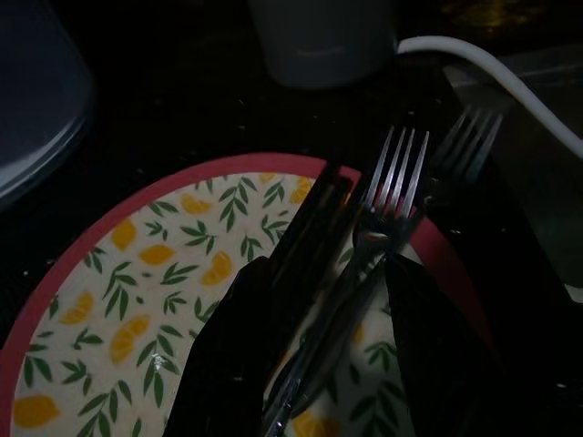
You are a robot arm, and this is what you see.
Query: distance the pink-rimmed plate at (137, 264) and point (76, 352)
Give it in inches.
Result: 2.0in
Query: Quick check: how far is point (365, 340) from point (152, 309)? Give it in inches.
Result: 4.2in
Query: What depth does the camera see the pink-rimmed plate at (137, 264) at? Give it in inches.
Result: 8.1in
